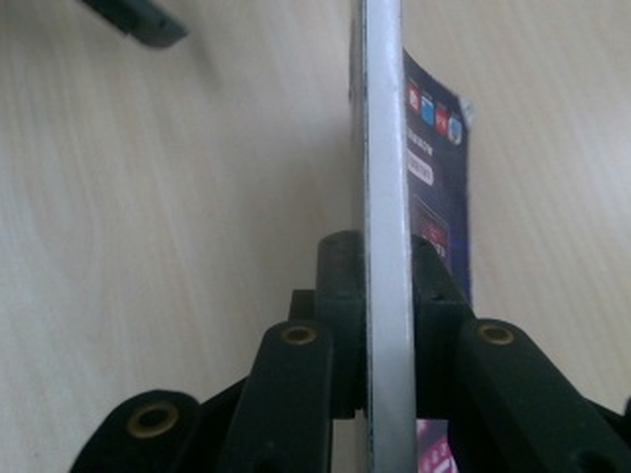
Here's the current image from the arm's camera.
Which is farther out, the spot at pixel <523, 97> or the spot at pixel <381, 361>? spot at pixel <523, 97>
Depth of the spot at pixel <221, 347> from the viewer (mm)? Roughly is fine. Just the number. 218
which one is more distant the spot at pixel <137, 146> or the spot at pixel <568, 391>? spot at pixel <137, 146>
